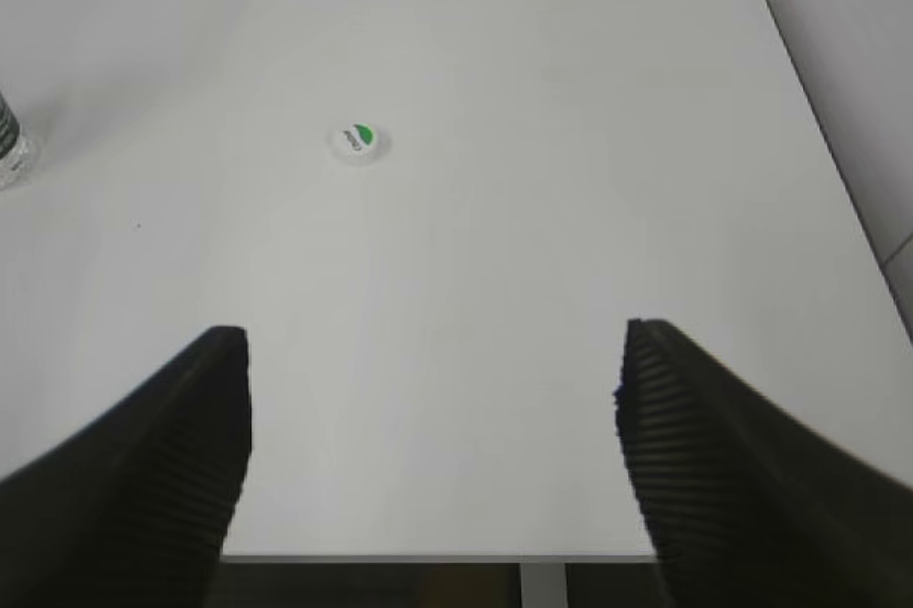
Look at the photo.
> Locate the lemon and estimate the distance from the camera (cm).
Can't see any lemon.
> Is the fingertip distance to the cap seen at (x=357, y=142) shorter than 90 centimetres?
Yes.
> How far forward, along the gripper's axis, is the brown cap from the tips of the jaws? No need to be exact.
Brown cap not visible.
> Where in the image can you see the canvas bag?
No canvas bag in this image.
